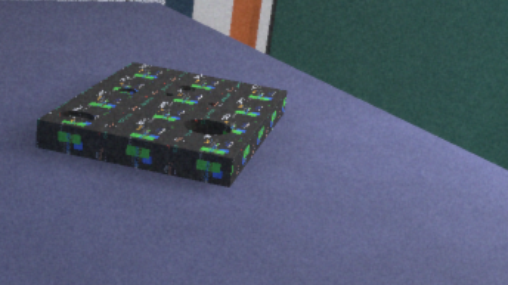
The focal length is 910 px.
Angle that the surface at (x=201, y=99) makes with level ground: 0 degrees
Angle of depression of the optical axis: 18 degrees
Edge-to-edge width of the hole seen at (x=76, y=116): 29 millimeters
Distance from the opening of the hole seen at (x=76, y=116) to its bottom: 4 millimeters
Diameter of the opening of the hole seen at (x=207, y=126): 39 millimeters
